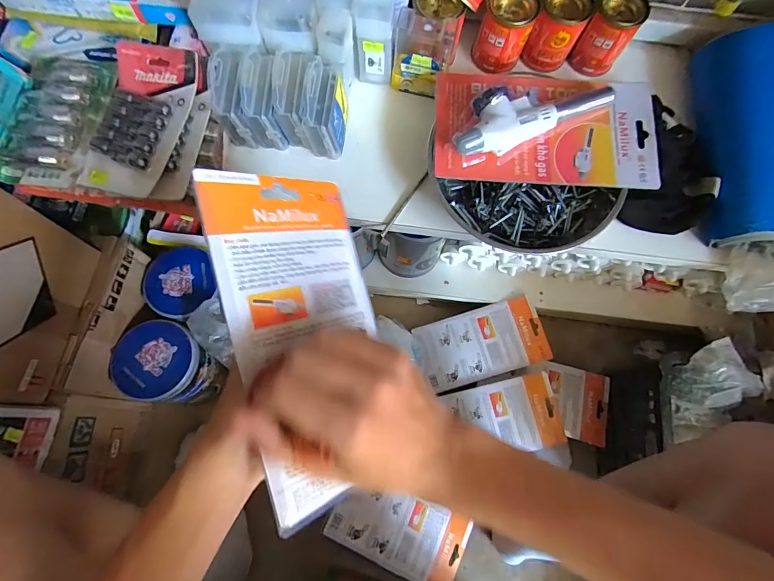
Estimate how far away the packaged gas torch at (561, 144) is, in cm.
38.7
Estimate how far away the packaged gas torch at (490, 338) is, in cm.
68.5
